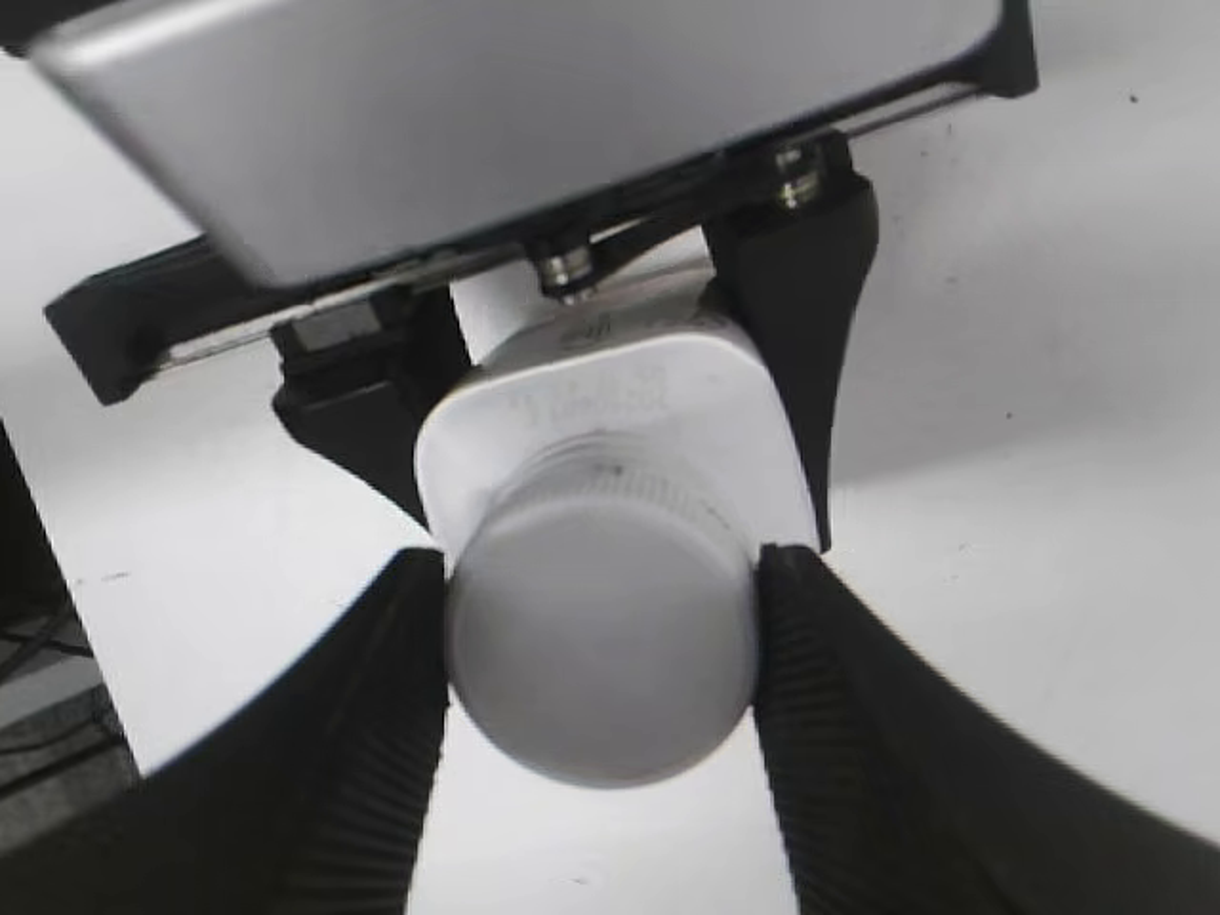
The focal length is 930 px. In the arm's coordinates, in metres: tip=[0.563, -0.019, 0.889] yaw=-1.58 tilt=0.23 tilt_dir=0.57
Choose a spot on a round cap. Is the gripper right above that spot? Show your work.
Round cap: at (601, 650)
Where the gripper would land: (605, 619)
Error right in the image: about 0.000 m
Error up in the image: about 0.000 m
Image right, in the arm's axes = (cos(yaw), sin(yaw)) = (cos(-1.58), sin(-1.58)) = (-0.009, -1.000)
Image up, in the arm's axes = (-sin(yaw), cos(yaw)) = (1.000, -0.009)
Move = error right * image right + error up * image up = 0.000 * (-0.009, -1.000) + 0.000 * (1.000, -0.009) = (0.000, 0.000) m
Target = tip + move = (0.563, -0.019) + (0.000, 0.000) = (0.563, -0.019) m
Distance to move = sqrt(0.000^2 + 0.000^2) = 0.000 m
Lined up (within 0.02 m)? 0.000 < 0.02, so yes
